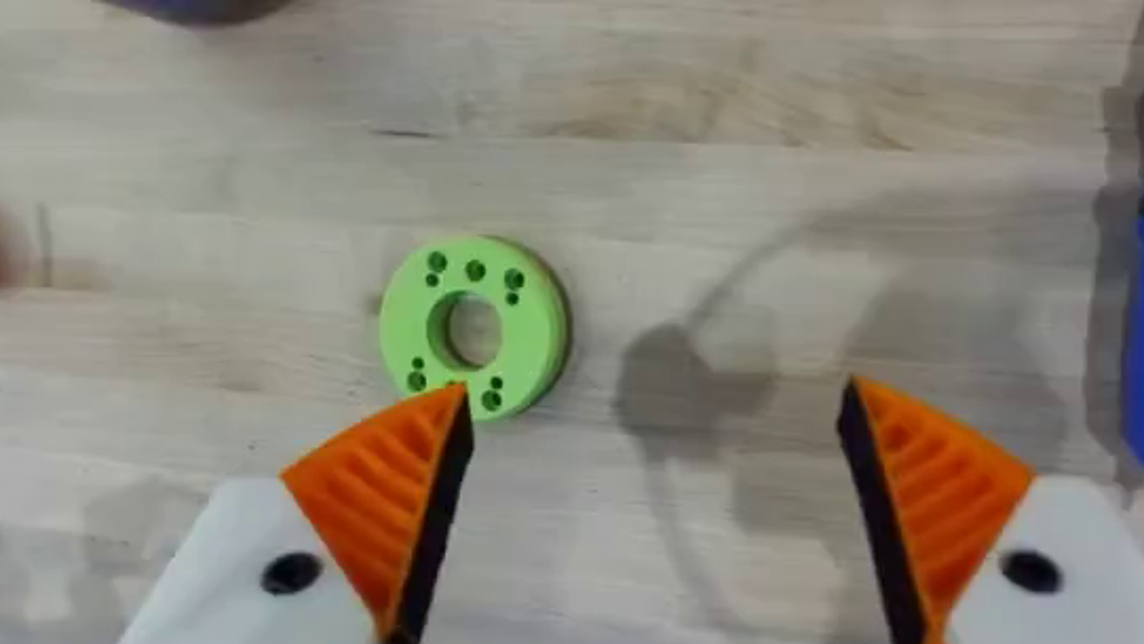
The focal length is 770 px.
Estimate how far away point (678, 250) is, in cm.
35.7
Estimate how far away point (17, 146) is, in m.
0.425
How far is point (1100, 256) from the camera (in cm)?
32.3
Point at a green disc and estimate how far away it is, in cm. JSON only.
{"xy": [484, 267], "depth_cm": 36.3}
